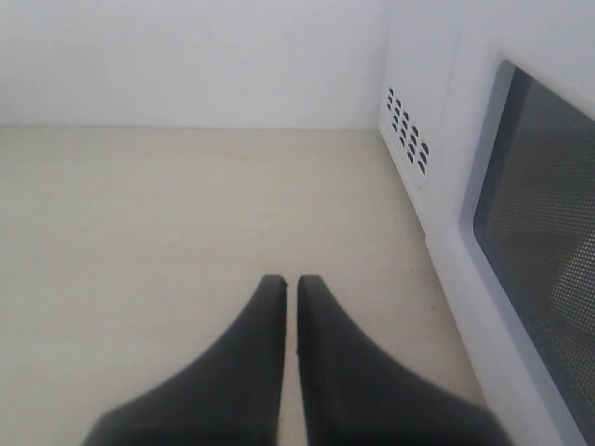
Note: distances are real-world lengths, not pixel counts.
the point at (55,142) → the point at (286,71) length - 328 mm
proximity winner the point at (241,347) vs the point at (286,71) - the point at (241,347)
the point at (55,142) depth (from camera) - 625 mm
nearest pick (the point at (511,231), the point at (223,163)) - the point at (511,231)
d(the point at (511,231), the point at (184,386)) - 278 mm
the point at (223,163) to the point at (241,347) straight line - 516 mm
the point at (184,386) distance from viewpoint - 65 mm
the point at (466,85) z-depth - 345 mm
